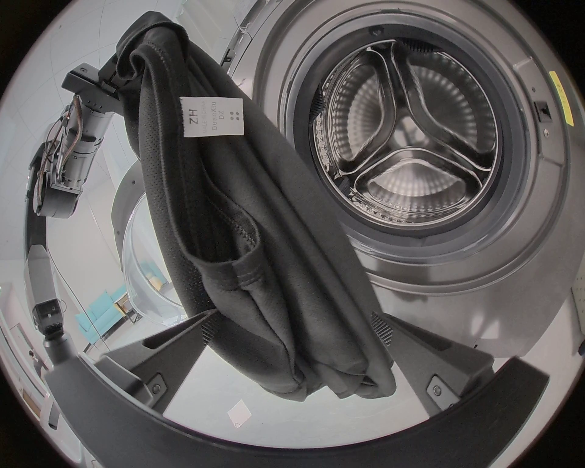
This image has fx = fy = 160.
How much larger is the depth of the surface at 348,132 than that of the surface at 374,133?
approximately 5.8 cm
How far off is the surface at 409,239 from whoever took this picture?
approximately 22.6 cm
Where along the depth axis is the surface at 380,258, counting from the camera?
approximately 24.2 cm
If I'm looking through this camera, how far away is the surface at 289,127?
approximately 21.9 cm
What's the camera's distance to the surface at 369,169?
approximately 44.8 cm
